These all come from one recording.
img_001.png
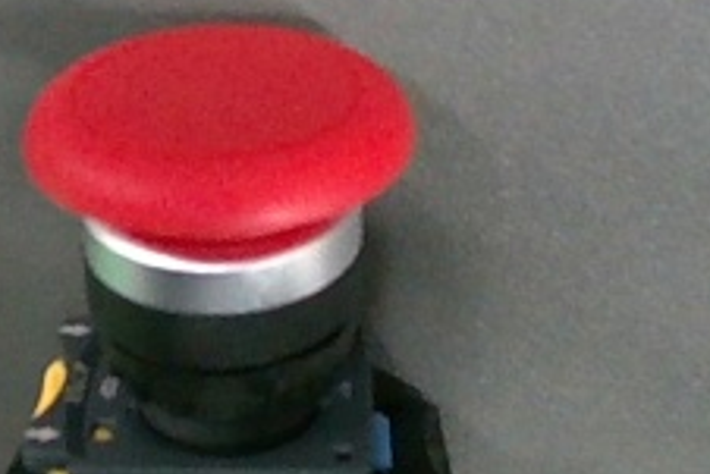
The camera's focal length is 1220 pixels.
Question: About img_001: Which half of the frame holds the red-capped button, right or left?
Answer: left

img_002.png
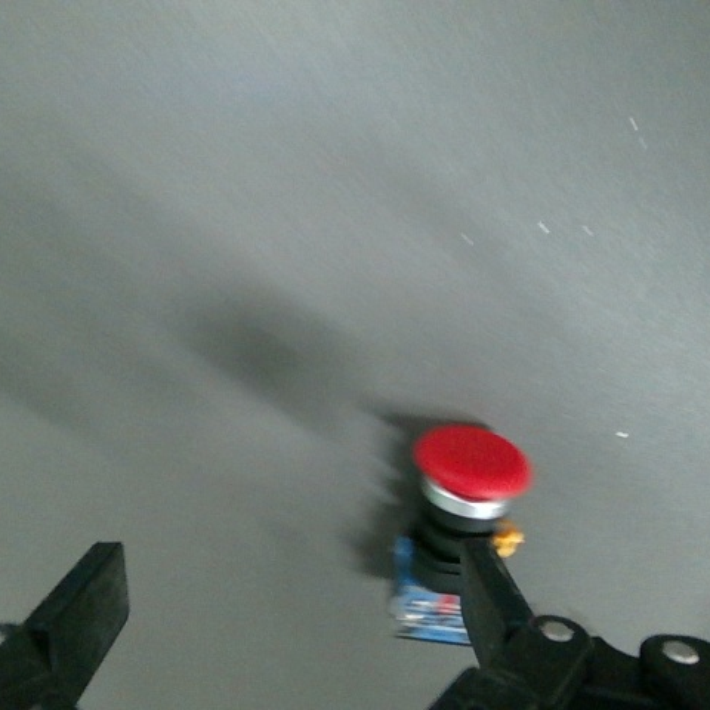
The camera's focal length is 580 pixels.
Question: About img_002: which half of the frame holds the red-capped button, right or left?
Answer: right

